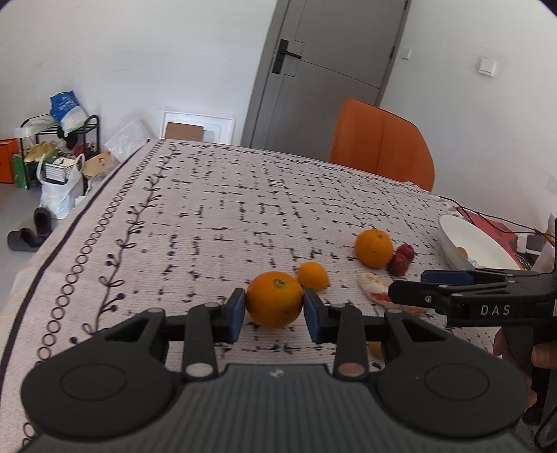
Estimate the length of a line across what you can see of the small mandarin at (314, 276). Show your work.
Real span ~ 2.9 cm
Endpoints: (296, 271), (329, 280)
Span in pixels = sqrt((329 - 296)**2 + (280 - 271)**2) = 34 px
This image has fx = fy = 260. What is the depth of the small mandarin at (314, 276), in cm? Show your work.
Depth = focal length * real span / span in pixels = 260 * 2.9 / 34 = 22.2 cm
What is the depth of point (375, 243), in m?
0.250
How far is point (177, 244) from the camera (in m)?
0.212
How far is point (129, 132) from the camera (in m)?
1.273
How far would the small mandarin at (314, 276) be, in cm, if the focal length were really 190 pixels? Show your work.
Depth = focal length * real span / span in pixels = 190 * 2.9 / 34 = 16.2 cm
